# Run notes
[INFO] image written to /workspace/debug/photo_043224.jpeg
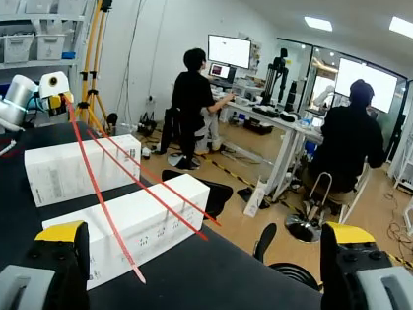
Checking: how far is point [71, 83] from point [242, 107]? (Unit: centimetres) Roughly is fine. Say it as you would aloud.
One hundred eighty-seven centimetres.

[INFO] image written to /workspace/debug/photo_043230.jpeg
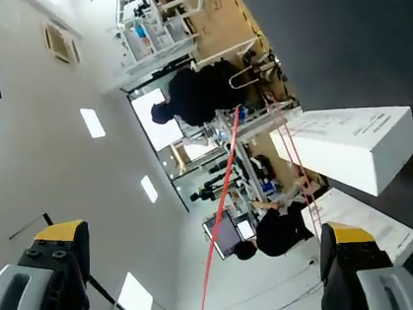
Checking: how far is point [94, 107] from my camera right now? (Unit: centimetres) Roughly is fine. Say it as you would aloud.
Three hundred seventy-four centimetres.

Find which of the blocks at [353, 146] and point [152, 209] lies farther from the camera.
Point [152, 209].

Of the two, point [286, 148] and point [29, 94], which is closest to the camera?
Point [286, 148].

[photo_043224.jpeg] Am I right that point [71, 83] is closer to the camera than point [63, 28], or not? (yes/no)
No.

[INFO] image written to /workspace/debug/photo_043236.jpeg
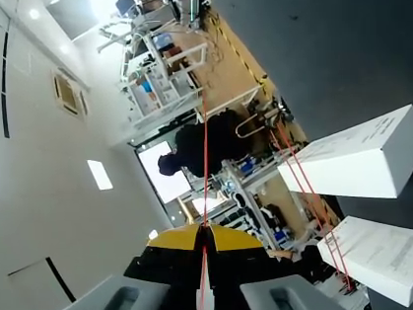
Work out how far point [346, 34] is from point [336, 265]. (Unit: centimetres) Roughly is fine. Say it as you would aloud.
Forty-three centimetres.

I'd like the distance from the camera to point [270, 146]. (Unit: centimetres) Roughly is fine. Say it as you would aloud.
Two hundred fifty-three centimetres.

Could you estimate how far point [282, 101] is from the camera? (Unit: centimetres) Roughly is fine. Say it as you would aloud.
One hundred seventy-nine centimetres.

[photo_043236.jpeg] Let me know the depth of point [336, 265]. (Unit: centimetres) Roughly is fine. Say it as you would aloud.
Thirty-four centimetres.

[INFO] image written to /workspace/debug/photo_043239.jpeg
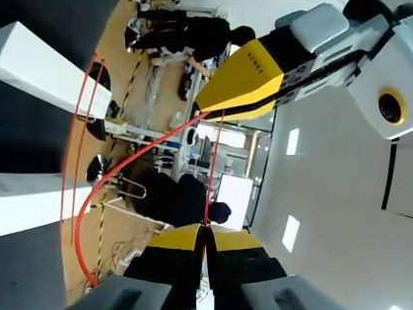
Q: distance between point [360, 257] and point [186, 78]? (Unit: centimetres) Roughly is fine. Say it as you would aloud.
Four hundred two centimetres.

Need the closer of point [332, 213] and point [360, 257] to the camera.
Point [360, 257].

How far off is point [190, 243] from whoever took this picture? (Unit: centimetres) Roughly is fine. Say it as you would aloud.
Eight centimetres.

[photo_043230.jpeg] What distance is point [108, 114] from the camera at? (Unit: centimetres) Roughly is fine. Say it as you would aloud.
Four hundred twenty-eight centimetres.

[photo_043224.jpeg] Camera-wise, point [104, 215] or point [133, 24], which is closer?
Point [104, 215].

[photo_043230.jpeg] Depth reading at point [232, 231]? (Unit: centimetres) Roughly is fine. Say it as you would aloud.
Two hundred fifty-four centimetres.

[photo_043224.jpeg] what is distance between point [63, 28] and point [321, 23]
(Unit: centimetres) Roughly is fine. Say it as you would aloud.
Four hundred fifty-five centimetres.

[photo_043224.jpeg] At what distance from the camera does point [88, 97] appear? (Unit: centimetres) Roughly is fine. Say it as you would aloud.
One hundred ninety-one centimetres.

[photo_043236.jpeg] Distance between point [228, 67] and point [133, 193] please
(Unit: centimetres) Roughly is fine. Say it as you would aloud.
Three hundred sixty-four centimetres.

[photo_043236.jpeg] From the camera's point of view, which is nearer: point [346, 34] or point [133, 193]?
Point [346, 34].

